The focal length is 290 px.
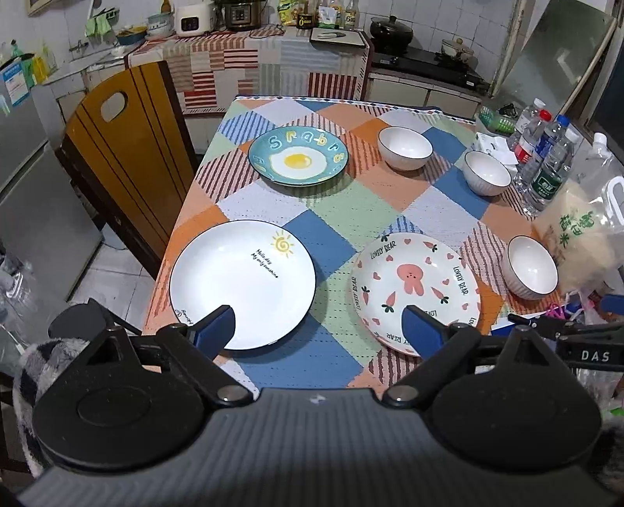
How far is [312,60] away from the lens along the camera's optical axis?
1297 mm

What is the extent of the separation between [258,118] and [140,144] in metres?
0.312

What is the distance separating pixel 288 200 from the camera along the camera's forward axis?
20.76 inches

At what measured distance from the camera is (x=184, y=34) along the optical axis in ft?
4.098

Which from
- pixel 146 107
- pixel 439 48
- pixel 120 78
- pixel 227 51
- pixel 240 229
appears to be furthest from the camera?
pixel 439 48

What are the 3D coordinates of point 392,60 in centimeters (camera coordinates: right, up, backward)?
(42.7, 98.9, -134.0)

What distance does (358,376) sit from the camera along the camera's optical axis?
0.345m

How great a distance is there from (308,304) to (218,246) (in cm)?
17.1

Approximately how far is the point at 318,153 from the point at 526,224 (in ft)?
1.657

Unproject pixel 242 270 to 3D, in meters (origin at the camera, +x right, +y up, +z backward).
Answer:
(-0.108, -0.045, -0.424)

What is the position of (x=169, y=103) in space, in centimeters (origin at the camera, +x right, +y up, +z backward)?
(-39.7, 37.5, -65.8)

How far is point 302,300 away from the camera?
385mm

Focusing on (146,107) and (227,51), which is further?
(227,51)

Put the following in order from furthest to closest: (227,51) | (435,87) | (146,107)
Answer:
1. (435,87)
2. (227,51)
3. (146,107)

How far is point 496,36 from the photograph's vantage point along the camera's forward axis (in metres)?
1.253

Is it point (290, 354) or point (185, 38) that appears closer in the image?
point (290, 354)

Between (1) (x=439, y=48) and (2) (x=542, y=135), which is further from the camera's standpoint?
(1) (x=439, y=48)

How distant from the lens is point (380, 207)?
0.532m

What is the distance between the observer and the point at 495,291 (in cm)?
43.1

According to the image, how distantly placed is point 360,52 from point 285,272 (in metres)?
1.327

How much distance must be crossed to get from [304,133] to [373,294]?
402 mm

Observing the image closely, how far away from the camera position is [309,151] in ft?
2.002

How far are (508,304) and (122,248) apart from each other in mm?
1661
